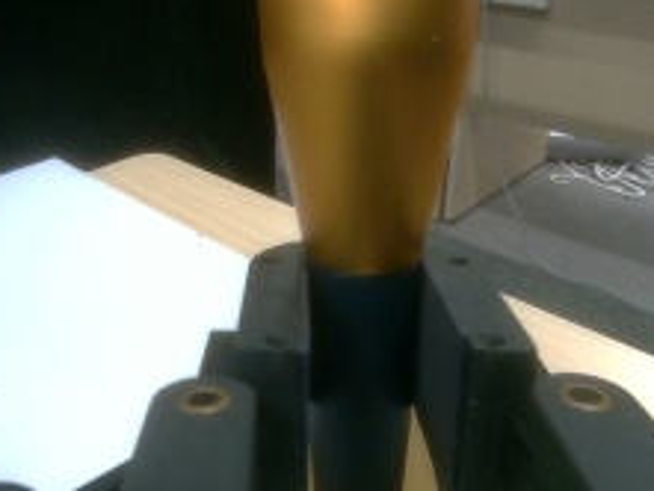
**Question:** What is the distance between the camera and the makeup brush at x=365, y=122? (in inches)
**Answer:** 3.1 inches

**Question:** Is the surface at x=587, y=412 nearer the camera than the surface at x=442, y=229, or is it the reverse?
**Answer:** The surface at x=587, y=412

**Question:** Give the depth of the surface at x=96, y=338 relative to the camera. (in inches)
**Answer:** 13.2 inches

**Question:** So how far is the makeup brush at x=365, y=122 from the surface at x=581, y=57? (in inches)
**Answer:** 59.5 inches

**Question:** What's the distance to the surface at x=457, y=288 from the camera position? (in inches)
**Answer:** 3.4 inches

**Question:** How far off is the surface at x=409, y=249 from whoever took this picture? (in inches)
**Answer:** 3.5 inches

